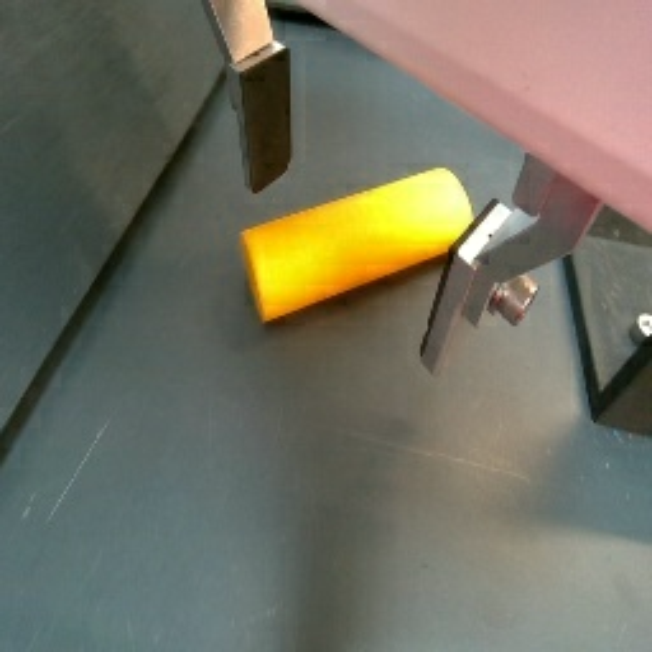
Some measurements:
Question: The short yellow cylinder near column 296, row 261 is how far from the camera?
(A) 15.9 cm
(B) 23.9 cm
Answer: A

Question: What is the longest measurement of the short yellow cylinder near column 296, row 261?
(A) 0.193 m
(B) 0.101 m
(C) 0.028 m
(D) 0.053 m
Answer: B

